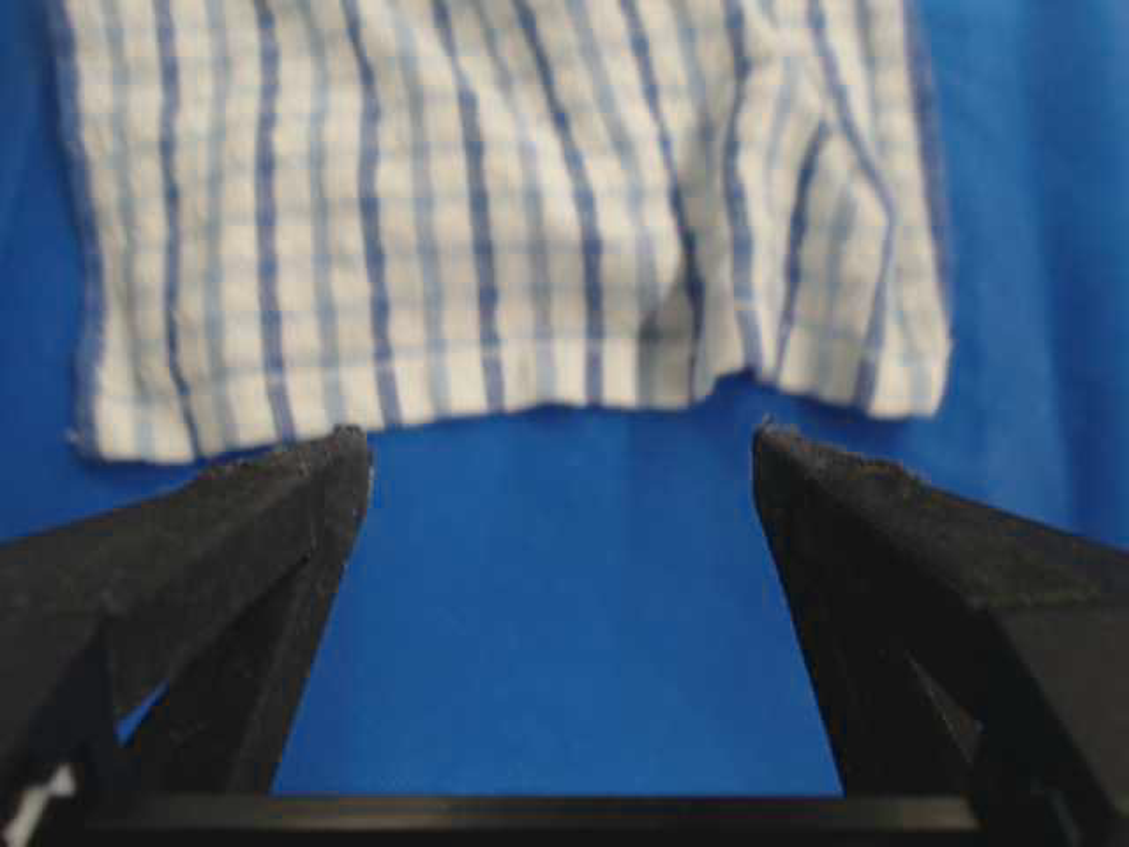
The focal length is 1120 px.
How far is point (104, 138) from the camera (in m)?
0.320
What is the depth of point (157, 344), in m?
0.308
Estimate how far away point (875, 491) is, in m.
0.126
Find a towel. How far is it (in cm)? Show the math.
Pixel: (512, 212)
Edge pixels: (91, 233), (929, 201)
Apparent size = sqrt((929 - 91)^2 + (233 - 201)^2) = 839 px
Actual size ≈ 23.8 cm
Depth = focal length * actual size / apparent size = 1120 * 23.8 / 839 = 31.8 cm
